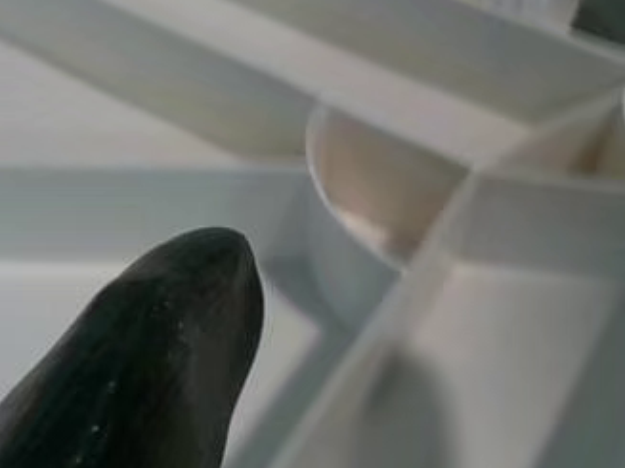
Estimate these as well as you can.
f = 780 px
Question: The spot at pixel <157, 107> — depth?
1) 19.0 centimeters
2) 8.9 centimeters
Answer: 1

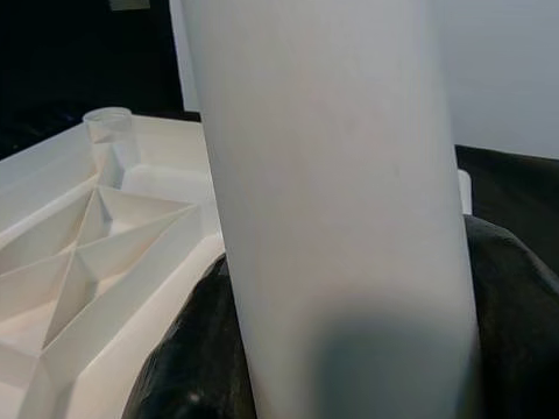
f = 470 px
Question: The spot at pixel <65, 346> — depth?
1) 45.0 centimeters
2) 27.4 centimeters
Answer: 2

